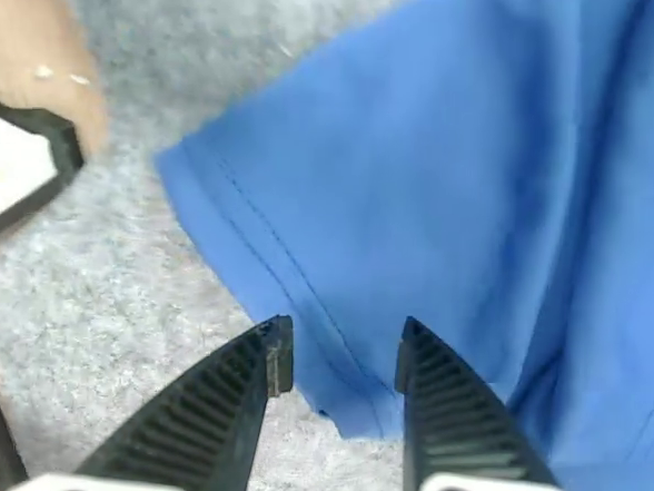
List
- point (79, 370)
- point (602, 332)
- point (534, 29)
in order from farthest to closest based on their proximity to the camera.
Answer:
point (79, 370)
point (602, 332)
point (534, 29)

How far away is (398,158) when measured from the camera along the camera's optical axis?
0.122 m

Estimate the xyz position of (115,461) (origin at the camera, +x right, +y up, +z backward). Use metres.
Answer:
(-0.034, -0.034, -0.080)

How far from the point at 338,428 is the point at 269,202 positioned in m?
0.080

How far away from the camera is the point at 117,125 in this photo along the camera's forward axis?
12.1 centimetres

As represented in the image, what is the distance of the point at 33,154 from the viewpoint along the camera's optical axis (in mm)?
119

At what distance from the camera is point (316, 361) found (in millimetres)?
152

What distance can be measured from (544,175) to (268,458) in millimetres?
128

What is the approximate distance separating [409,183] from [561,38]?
0.044m

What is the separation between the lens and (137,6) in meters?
0.108

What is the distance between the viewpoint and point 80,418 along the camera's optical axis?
0.168m

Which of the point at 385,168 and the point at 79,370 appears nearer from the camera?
the point at 385,168

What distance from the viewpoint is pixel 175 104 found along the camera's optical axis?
11.8cm

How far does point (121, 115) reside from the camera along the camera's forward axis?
0.120m

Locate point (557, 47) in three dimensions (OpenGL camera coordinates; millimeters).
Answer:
(49, 42, -107)

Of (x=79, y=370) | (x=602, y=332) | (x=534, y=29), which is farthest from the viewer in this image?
(x=79, y=370)

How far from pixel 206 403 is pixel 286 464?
0.092 metres

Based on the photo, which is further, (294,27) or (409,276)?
(409,276)

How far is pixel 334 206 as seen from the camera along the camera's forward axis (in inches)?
5.08

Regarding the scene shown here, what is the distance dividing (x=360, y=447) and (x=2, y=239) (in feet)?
0.413

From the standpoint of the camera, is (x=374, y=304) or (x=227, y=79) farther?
(x=374, y=304)

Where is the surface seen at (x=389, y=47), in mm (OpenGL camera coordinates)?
(14, 43, -111)

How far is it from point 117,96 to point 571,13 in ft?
0.331
